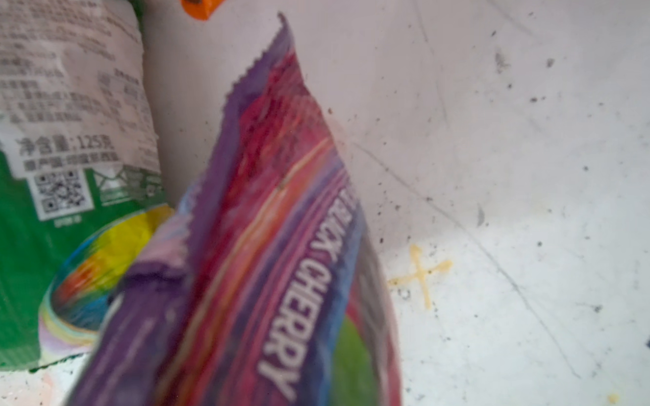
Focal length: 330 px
**Question:** Is the surface at x=512, y=353 less than 30cm away from where the picture was taken?
**Answer:** Yes.

**Question:** The surface at x=605, y=177 is how far from the camera?
**Answer:** 14.6cm.

**Question:** what is distance between the surface at x=605, y=177 and the surface at x=83, y=9
**Answer:** 19.3cm.

**Question:** I'd like the distance from the camera to the surface at x=149, y=187.
**Answer:** 9.4cm.

**Question:** Would you say the surface at x=83, y=9 sits under 5cm away from the camera?
**Answer:** No.

**Question:** Out of the surface at x=102, y=102 and the surface at x=398, y=222, which is closer in?
**Answer:** The surface at x=102, y=102.

